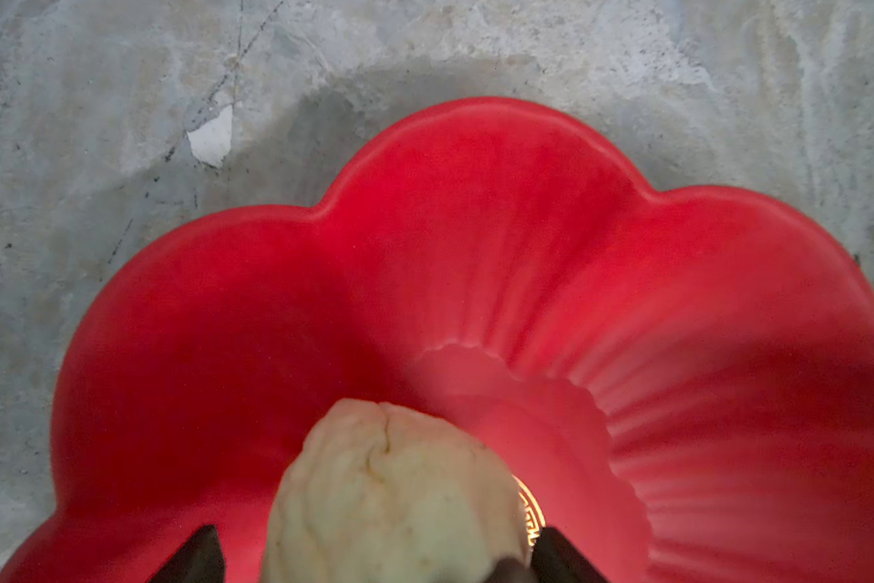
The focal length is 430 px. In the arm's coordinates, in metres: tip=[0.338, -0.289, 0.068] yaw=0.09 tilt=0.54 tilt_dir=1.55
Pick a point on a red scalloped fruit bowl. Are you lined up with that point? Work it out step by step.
Red scalloped fruit bowl: at (648, 339)
Going straight down, the gripper lands at: (377, 539)
Offset right in the image ≈ 0.093 m
Offset up in the image ≈ 0.040 m
Image right, in the arm's axes = (cos(yaw), sin(yaw)) = (cos(0.09), sin(0.09)) = (0.996, 0.090)
Image up, in the arm's axes = (-sin(yaw), cos(yaw)) = (-0.090, 0.996)
Move = offset right * image right + offset up * image up = 0.093 * (0.996, 0.090) + 0.040 * (-0.090, 0.996) = (0.089, 0.048) m
Goal = tip + move = (0.338, -0.289) + (0.089, 0.048) = (0.427, -0.241) m
Distance to move = sqrt(0.089^2 + 0.048^2) = 0.101 m
Lined up (within 0.02 m)? 0.101 >= 0.02, so no
